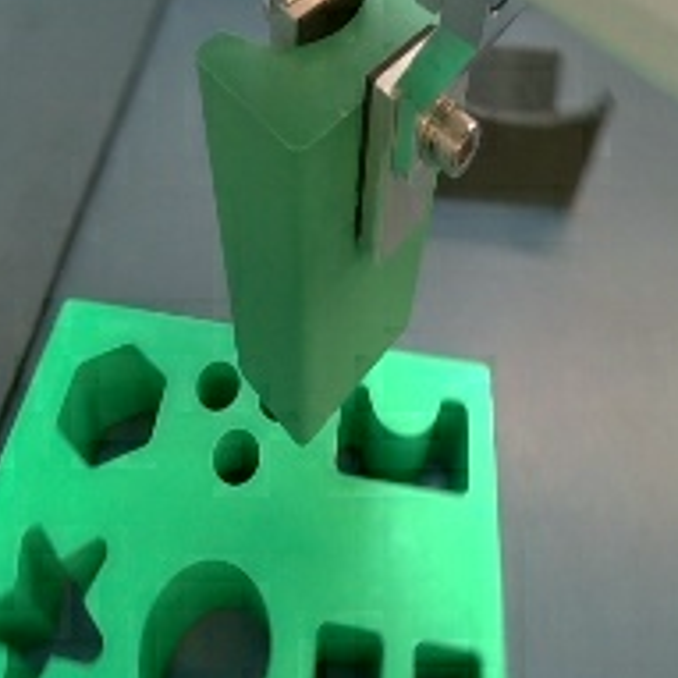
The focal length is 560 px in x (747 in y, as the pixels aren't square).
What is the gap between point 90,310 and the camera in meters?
0.29

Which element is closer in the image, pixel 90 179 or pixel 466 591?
pixel 466 591

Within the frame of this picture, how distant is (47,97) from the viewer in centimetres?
36.0

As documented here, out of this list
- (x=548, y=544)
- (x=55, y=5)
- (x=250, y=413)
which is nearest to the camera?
(x=250, y=413)

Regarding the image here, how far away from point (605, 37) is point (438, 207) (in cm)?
35.1

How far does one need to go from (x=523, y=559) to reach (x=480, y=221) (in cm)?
18.7

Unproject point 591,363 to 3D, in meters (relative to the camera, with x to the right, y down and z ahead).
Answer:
(0.158, 0.011, 0.355)

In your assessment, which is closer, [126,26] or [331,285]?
[331,285]

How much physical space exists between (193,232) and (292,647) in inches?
9.40

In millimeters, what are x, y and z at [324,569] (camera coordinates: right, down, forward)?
(-6, 74, 240)

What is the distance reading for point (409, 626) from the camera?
0.23m

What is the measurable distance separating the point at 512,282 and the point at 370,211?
0.27 meters

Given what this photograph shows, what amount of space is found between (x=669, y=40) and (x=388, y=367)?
22.8 cm

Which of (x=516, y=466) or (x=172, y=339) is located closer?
(x=172, y=339)

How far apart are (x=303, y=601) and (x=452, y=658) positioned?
0.212 feet

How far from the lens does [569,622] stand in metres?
0.28

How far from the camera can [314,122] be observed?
11.6 centimetres

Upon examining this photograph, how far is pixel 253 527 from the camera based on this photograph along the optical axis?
0.25 meters

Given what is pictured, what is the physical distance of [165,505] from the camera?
249 mm

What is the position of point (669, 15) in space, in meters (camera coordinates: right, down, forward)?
(0.037, -0.027, 0.062)

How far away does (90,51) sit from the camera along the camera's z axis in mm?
411

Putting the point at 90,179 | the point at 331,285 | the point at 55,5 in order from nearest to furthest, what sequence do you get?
the point at 331,285, the point at 55,5, the point at 90,179

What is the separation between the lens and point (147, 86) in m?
0.46
